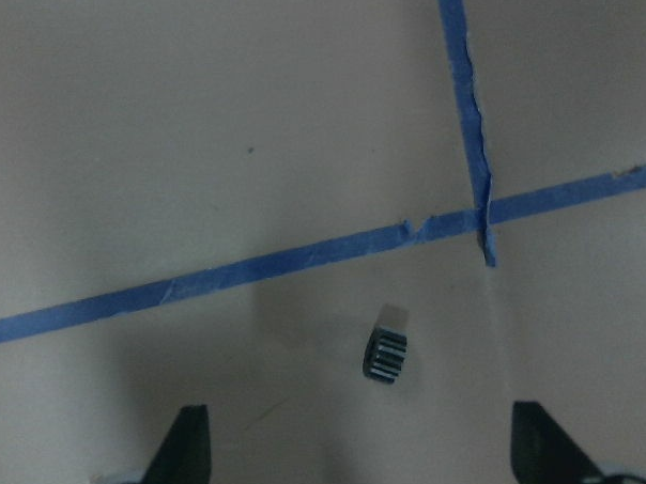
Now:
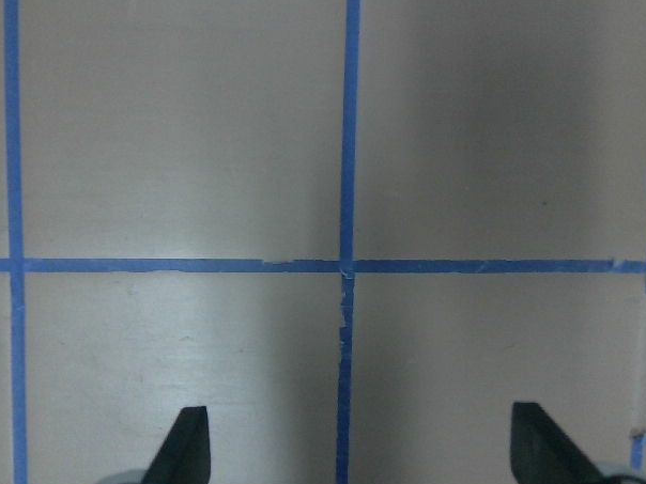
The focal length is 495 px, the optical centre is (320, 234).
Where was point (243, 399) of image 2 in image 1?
out of view
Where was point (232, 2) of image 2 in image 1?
out of view
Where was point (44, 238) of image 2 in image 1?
out of view
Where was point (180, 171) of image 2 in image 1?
out of view
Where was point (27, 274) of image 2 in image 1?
out of view
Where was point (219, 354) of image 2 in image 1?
out of view
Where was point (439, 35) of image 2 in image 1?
out of view
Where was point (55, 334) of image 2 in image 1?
out of view
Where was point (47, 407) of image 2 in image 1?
out of view
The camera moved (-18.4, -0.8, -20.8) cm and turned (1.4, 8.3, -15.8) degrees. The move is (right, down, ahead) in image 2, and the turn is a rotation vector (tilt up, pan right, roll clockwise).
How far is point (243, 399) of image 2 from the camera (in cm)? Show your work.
In image 1: out of view, so can't triangulate
Estimated depth ~ 37.1 cm
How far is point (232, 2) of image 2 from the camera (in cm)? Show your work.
In image 1: out of view, so can't triangulate
Estimated depth ~ 34.0 cm
